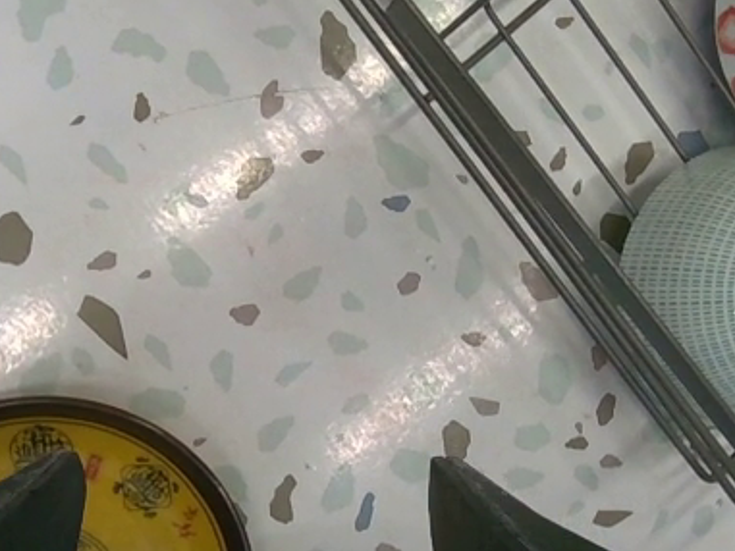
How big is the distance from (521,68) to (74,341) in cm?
20.6

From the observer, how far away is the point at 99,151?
27.2cm

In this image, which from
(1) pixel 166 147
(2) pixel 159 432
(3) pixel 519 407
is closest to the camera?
(2) pixel 159 432

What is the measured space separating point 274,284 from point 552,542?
0.204 m

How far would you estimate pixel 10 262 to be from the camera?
0.264 meters

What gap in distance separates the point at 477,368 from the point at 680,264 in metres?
0.084

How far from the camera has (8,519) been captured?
101mm

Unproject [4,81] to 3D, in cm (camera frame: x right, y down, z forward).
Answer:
(-13.0, -7.0, 26.4)

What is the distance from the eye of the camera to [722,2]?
0.306 metres

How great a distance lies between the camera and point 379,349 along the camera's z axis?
11.80 inches

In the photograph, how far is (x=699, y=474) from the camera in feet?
1.081

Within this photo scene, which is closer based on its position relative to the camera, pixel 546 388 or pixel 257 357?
pixel 257 357

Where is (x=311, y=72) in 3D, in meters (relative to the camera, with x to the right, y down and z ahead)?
(-0.022, -0.077, 0.293)

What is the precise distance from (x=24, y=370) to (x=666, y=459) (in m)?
0.269

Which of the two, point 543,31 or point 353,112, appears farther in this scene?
point 543,31

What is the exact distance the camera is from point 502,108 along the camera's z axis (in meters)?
0.314

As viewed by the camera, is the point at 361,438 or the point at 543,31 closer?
the point at 361,438

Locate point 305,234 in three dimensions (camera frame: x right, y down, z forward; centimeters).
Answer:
(-2.4, -1.6, 29.2)

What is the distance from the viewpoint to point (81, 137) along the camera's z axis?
0.271 metres

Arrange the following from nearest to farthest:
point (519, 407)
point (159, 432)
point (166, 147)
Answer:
point (159, 432) → point (166, 147) → point (519, 407)

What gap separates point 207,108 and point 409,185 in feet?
0.274

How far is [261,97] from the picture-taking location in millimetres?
288

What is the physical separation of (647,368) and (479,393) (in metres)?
0.068
